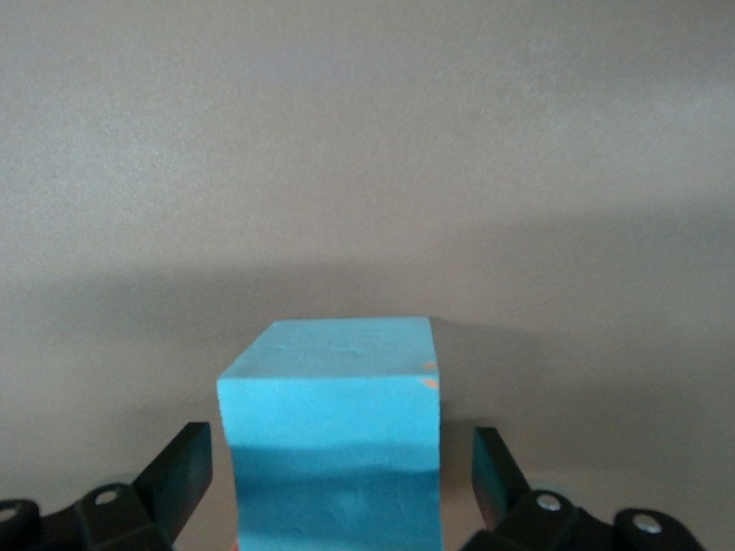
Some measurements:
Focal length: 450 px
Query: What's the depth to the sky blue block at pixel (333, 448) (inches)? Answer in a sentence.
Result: The camera is separated from the sky blue block at pixel (333, 448) by 4.8 inches.
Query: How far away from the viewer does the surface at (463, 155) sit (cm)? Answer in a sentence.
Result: From the lens, the surface at (463, 155) is about 16.1 centimetres away.
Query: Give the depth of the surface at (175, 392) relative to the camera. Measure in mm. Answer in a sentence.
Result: The estimated depth of the surface at (175, 392) from the camera is 186 millimetres.
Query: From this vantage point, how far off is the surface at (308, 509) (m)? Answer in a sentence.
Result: The surface at (308, 509) appears at a camera distance of 0.127 metres.
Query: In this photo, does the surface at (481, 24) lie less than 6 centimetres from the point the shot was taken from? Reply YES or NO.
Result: NO.
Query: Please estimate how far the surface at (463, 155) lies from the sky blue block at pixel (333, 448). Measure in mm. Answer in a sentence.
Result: Measured point to point, the surface at (463, 155) and the sky blue block at pixel (333, 448) are 108 millimetres apart.
